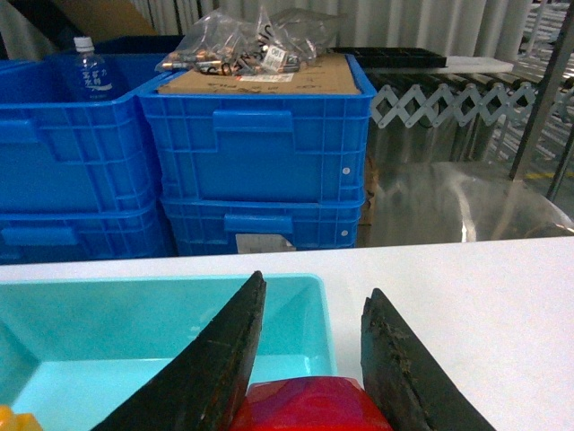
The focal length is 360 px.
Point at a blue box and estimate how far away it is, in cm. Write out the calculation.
Position in the image: (230, 147)
Edge pixels: (158, 154), (367, 126)
Apparent span = sqrt((367 - 158)^2 + (154 - 126)^2) = 211 px
True span ≈ 29.4 cm
Distance = focal length * true span / apparent span = 360 * 29.4 / 211 = 50.2 cm
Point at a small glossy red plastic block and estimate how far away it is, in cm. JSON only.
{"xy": [306, 403], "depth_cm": 7.2}
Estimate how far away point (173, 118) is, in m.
0.478
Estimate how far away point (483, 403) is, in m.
0.329
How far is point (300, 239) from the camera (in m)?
0.569
